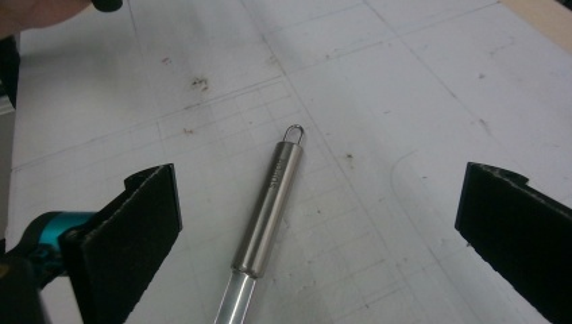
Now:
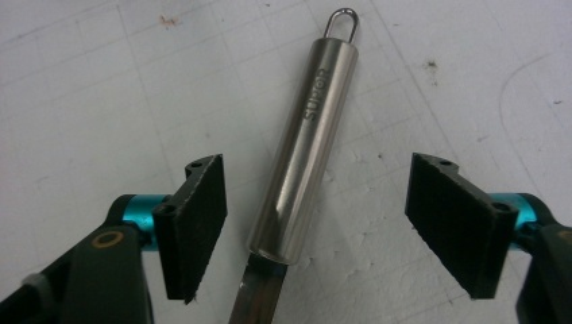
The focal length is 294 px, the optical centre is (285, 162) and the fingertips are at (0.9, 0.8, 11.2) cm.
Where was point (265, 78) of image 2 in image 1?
[247, 165]
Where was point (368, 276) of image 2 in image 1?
[312, 290]
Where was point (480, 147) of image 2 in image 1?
[381, 205]
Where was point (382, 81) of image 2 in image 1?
[319, 166]
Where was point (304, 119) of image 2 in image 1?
[269, 187]
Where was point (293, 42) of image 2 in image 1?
[265, 144]
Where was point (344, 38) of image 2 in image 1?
[295, 141]
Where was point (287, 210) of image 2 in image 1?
[258, 241]
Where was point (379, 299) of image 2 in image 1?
[320, 306]
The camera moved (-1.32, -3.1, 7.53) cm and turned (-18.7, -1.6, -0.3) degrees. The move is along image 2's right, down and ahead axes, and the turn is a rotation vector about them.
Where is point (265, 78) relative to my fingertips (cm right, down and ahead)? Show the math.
Same point in image 1: (247, 165)
Lens distortion: small, but there's too little parallax to triangulate reliably
Estimated depth ≈ 14.5 cm
Right of the camera = (x - centre x) · depth / focal length = (265 - 285) · 14.5 / 294 = -1.0 cm
Down from the camera = (y - centre y) · depth / focal length = (78 - 162) · 14.5 / 294 = -4.1 cm
Offset = (right, down, depth) - fingertips = (-1.0, -4.1, 14.5) - (0.9, 0.8, 11.2) = (-1.9, -4.9, 3.3) cm
Is that point where the fingertips would close? no
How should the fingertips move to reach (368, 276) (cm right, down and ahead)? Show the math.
Same point in image 1: (312, 290)
Lens distortion: small
Corrected for the turn = (312, 290) rotated by (18.7, 1.6, 0.3) degrees = (317, 187)
Shift in y = 187 - 276 = -89 px
Pixels from centre = 187 - 162 = 25 px
Depth = (focal length · move down - pixels from centre · move ahead) / shift = (294 · (-3.1) - 25 · 7.53) / (-89) = (-911.4 - 188.25) / (-89) = -1099.65 / (-89) = 12.4 cm
Right of the camera = (x - centre x) · depth / focal length = (368 - 285) · 12.4 / 294 = 3.5 cm
Down from the camera = (y - centre y) · depth / focal length = (276 - 162) · 12.4 / 294 = 4.8 cm
Offset = (right, down, depth) - fingertips = (3.5, 4.8, 12.4) - (0.9, 0.8, 11.2) = (2.6, 4.0, 1.2) cm
Is that point where the fingertips would close? no
